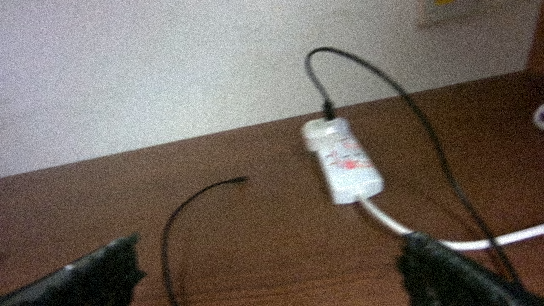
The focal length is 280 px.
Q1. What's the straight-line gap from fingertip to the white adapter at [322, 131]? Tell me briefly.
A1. Looks like 335 mm.

